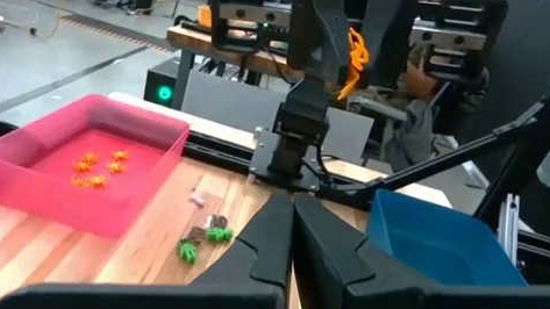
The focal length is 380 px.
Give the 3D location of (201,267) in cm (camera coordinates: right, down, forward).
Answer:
(-8.8, 13.6, 45.2)

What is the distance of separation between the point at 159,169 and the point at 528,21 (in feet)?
12.169

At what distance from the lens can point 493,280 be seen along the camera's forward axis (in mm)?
546

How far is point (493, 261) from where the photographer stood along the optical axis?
56.2 cm

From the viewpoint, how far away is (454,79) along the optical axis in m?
0.258

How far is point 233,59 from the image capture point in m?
1.595

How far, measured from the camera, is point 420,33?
0.241 metres

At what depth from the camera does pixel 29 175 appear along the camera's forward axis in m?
0.411

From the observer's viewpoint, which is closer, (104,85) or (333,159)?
(333,159)

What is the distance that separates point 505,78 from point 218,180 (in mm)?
3412

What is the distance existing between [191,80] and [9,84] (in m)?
1.834

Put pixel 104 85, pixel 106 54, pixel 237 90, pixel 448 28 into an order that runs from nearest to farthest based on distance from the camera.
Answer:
pixel 448 28, pixel 237 90, pixel 104 85, pixel 106 54

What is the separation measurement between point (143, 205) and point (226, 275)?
472 mm

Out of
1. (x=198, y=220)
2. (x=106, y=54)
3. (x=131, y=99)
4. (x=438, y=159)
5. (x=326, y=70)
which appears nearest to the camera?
(x=326, y=70)

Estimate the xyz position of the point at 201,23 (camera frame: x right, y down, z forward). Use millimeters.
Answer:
(-363, -646, 1833)

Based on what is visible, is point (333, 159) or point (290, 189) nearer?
point (290, 189)

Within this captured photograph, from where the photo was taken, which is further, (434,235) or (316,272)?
(434,235)

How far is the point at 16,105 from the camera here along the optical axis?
2364 mm

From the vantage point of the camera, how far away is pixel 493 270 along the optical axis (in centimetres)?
55.6

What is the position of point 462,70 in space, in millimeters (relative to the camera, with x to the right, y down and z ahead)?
(126, -57, 256)

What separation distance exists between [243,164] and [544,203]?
8.691 feet

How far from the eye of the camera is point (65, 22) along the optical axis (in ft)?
13.875
